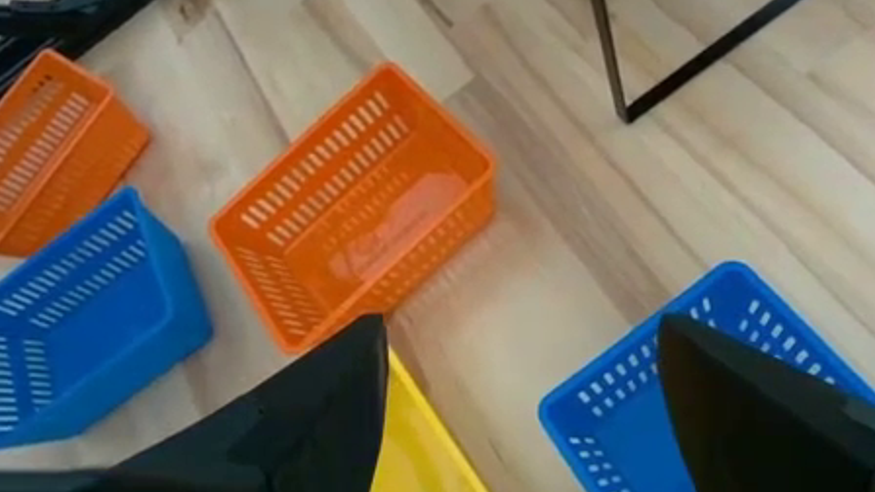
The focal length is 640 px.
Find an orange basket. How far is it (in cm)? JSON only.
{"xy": [370, 202], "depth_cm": 42.4}
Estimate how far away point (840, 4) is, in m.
0.372
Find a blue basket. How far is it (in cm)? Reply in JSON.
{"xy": [92, 319], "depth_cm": 46.2}
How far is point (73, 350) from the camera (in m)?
0.457
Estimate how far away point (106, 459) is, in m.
0.414
